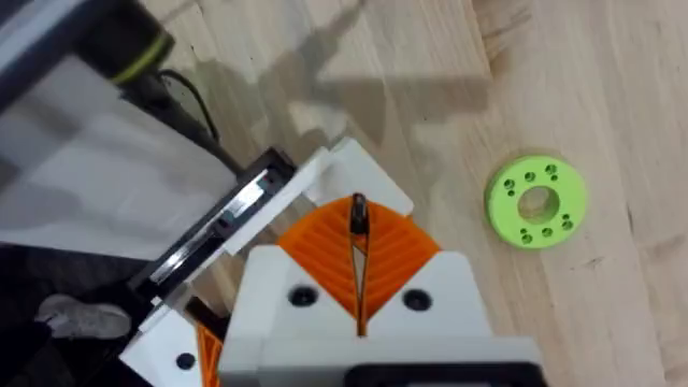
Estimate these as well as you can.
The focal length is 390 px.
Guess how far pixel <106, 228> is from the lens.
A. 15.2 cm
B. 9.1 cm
A. 15.2 cm
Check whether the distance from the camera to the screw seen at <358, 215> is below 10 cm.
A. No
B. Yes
A. No
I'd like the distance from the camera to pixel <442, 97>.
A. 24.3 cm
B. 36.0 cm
B. 36.0 cm
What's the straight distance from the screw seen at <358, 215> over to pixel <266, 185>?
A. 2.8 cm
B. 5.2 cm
B. 5.2 cm
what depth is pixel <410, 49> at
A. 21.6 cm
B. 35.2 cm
B. 35.2 cm
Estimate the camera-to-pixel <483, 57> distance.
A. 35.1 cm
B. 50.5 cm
A. 35.1 cm
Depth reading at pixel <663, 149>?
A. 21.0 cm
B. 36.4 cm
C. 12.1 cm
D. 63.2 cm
B. 36.4 cm
